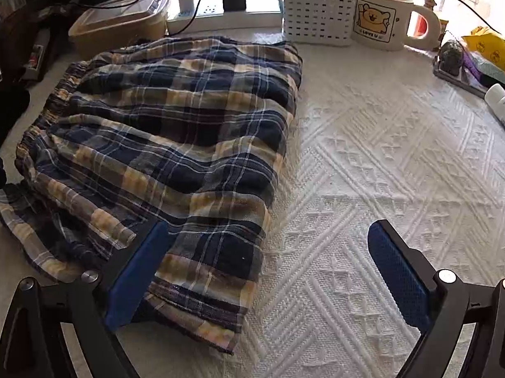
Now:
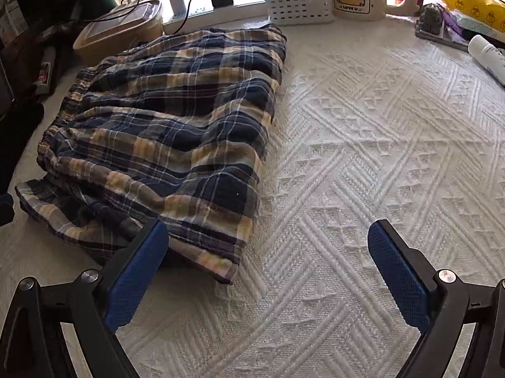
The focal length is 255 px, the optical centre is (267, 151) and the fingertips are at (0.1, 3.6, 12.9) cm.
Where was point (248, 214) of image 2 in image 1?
[253, 278]
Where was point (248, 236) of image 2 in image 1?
[251, 302]
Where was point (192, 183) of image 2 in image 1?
[190, 238]
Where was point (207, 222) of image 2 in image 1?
[208, 291]
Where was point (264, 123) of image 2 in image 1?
[275, 168]
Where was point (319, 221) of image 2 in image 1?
[326, 285]
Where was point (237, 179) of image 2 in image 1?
[243, 239]
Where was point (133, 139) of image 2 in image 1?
[123, 169]
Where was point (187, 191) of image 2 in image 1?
[186, 250]
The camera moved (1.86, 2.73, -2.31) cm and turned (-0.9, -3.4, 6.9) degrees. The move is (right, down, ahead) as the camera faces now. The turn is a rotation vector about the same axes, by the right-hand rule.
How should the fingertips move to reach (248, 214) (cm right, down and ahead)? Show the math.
In image 1: (253, 278)
Lens distortion: too large to triangulate
Estimated depth ≈ 14.3 cm
Right of the camera = (x - centre x) · depth / focal length = (248 - 267) · 14.3 / 255 = -1.1 cm
Down from the camera = (y - centre y) · depth / focal length = (214 - 151) · 14.3 / 255 = 3.5 cm
From the fingertips = (right, down, depth) - fingertips = (-1.1, 3.5, 14.3) - (0.1, 3.6, 12.9) = (-1.2, -0.1, 1.4) cm
Would closing now pinch that exact spot? maybe
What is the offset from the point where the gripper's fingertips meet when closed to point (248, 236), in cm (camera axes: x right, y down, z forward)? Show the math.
In image 1: (251, 302)
Lens distortion: too large to triangulate
Estimated depth ≈ 13.9 cm
Right of the camera ≈ -1.1 cm
Down from the camera ≈ 4.8 cm
From the fingertips = (right, down, depth) - fingertips = (-1.1, 4.8, 13.9) - (0.1, 3.6, 12.9) = (-1.2, 1.2, 1.0) cm
Would closing now pinch that exact spot? maybe
